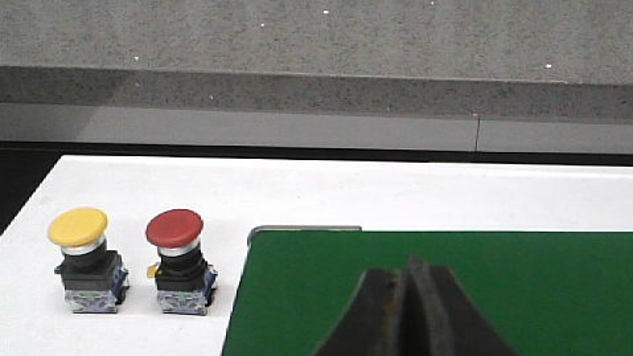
i need the depth for the red button at (173, 229)
Give it in cm.
approx. 45.2 cm
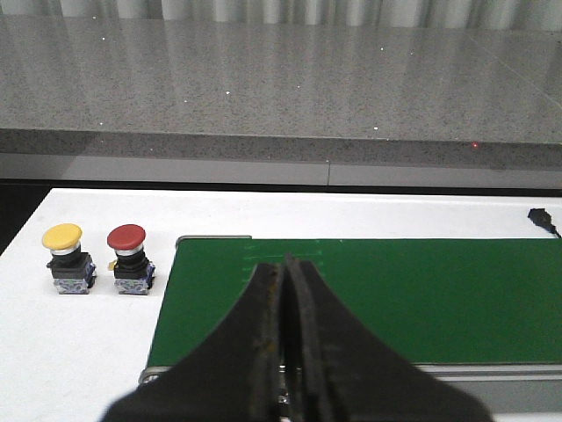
i need the depth for the yellow button at (61, 236)
Give it in cm.
approx. 44.8 cm
